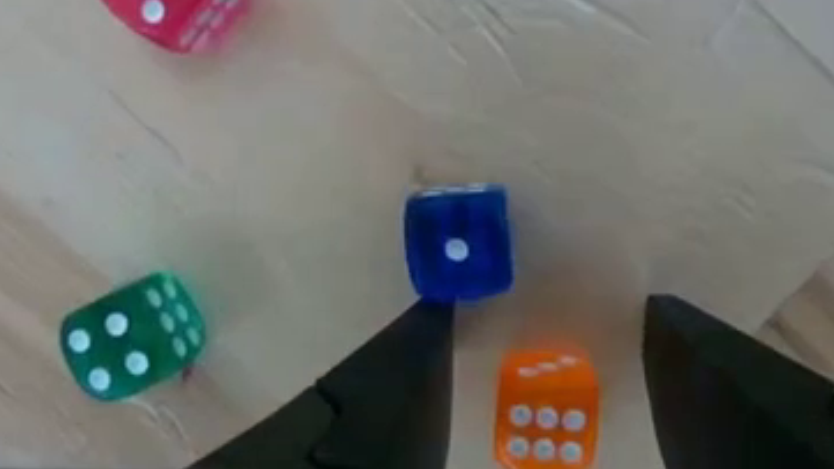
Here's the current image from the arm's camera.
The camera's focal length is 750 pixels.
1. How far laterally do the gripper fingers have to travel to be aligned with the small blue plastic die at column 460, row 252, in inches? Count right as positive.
-0.5
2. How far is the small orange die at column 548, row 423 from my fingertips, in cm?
1.5
